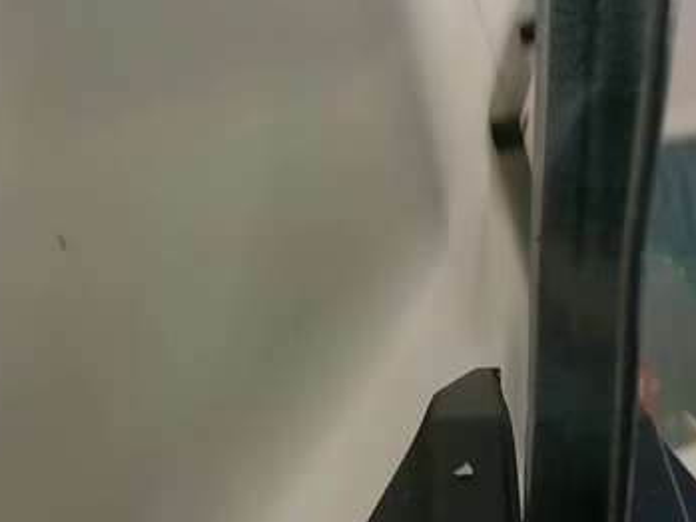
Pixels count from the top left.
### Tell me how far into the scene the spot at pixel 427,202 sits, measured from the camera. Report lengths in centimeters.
Around 28.6 cm.

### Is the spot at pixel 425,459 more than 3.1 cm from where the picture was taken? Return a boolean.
True

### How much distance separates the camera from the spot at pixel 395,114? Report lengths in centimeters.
Around 26.6 cm.

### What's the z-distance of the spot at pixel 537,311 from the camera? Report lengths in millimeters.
Around 55 mm.

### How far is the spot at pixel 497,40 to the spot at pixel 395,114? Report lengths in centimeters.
Around 16.5 cm.

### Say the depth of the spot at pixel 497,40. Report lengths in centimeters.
Around 40.6 cm.

